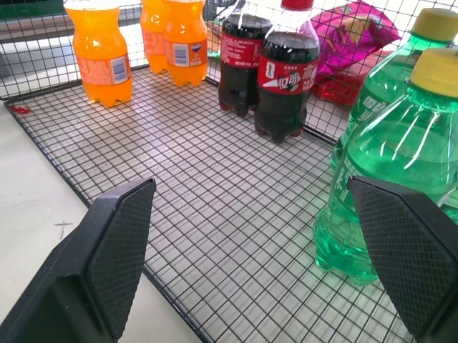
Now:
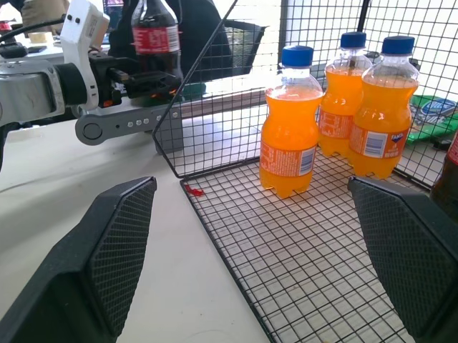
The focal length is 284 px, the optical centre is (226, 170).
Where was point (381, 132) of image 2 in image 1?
[183, 43]
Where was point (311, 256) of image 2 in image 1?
[125, 144]
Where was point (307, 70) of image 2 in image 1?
out of view
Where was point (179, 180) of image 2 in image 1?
[3, 102]
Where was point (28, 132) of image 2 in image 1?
out of view
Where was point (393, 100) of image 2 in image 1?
[187, 14]
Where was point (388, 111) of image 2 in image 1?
[187, 24]
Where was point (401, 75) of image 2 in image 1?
out of view
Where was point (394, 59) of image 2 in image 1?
out of view
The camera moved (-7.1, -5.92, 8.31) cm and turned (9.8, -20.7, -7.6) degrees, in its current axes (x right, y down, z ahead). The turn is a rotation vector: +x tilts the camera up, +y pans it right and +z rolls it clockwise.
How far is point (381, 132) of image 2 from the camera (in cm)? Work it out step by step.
Same point in image 1: (183, 43)
Lens distortion: small
Corrected for the turn = (183, 43) rotated by (-9.8, 20.7, 7.6) degrees = (300, 98)
Disparity in x = 300 − 381 = -81 px
Pixels from centre = 300 − 226 = 74 px
Depth = (focal length × move right − pixels from centre × move ahead) ÷ disparity = (284 × (-7.1) − 74 × 8.31) ÷ (-81) = (-2016.4 − 614.94) ÷ (-81) = -2631.34 ÷ (-81) = 32.5 cm
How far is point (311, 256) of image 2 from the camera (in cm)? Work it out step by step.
Same point in image 1: (125, 144)
Lens distortion: small
Corrected for the turn = (125, 144) rotated by (-9.8, 20.7, 7.6) degrees = (233, 187)
Disparity in x = 233 − 311 = -78 px
Pixels from centre = 233 − 226 = 7 px
Depth = (focal length × move right − pixels from centre × move ahead) ÷ disparity = (284 × (-7.1) − 7 × 8.31) ÷ (-78) = (-2016.4 − 58.17) ÷ (-78) = -2074.57 ÷ (-78) = 26.6 cm
